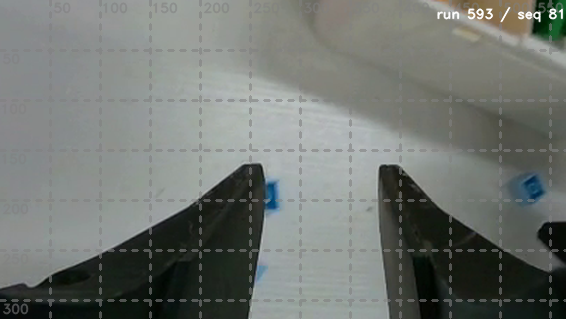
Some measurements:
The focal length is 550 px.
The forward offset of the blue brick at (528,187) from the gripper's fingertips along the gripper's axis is 9.5 centimetres.
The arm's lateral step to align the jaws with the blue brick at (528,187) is 11.5 centimetres right.
